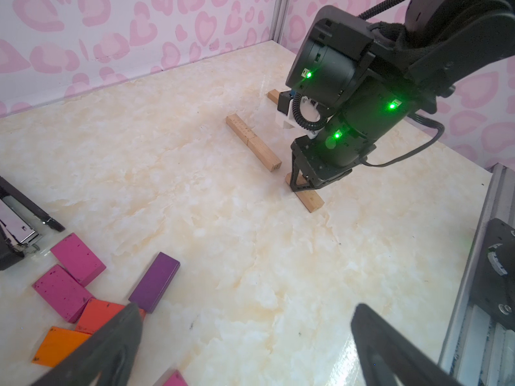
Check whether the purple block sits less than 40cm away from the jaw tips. yes
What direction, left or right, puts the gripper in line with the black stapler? Left for the black stapler.
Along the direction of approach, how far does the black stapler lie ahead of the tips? Roughly 16.4cm.
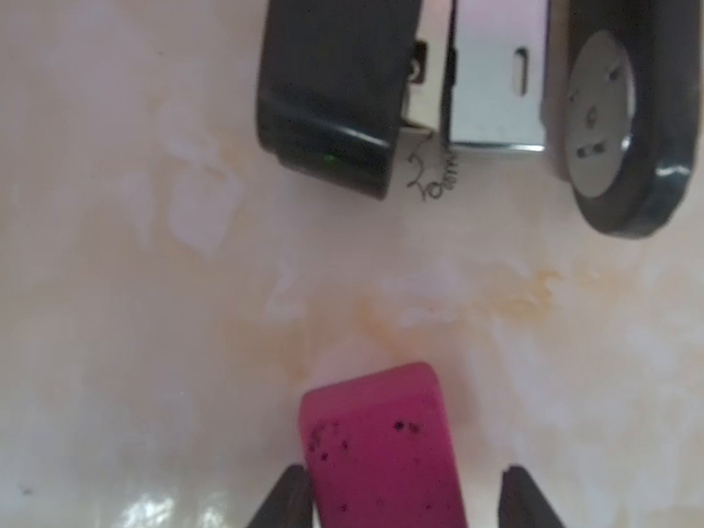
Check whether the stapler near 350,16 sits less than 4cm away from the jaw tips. no
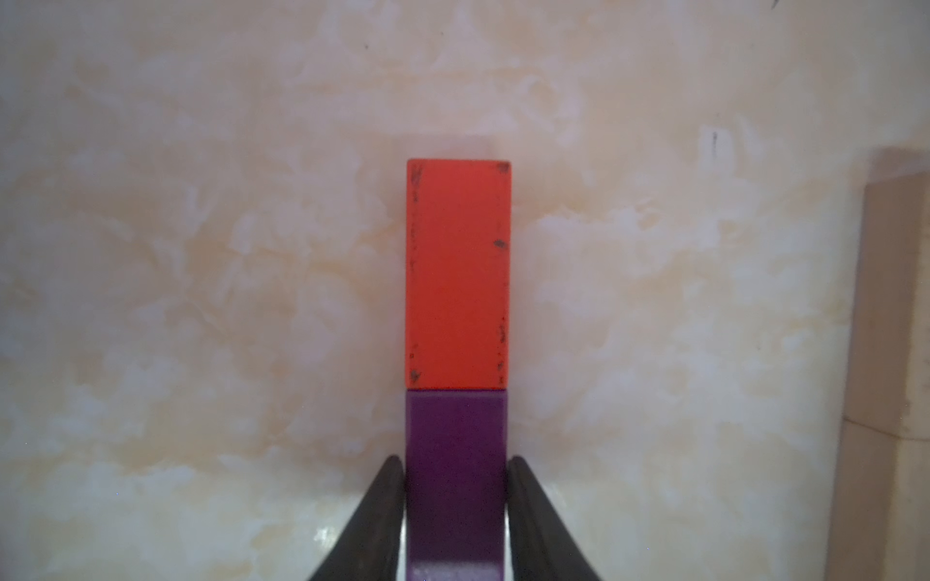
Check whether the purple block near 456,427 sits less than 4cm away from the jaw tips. yes
